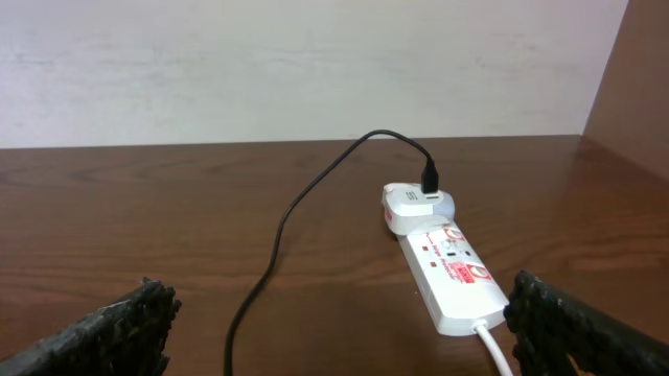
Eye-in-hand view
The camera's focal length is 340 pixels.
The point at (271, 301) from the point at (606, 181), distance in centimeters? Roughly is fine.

It's about 51 cm.

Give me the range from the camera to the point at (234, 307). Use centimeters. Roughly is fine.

Somewhere near 30 cm.

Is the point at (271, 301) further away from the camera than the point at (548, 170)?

no

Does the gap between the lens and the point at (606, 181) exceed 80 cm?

no

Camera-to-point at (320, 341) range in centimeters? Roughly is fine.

Roughly 27 cm.

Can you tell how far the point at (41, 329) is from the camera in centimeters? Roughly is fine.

I'd say 28 cm.

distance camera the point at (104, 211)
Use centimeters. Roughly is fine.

Approximately 42 cm.

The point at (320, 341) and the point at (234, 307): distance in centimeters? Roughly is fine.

approx 8 cm

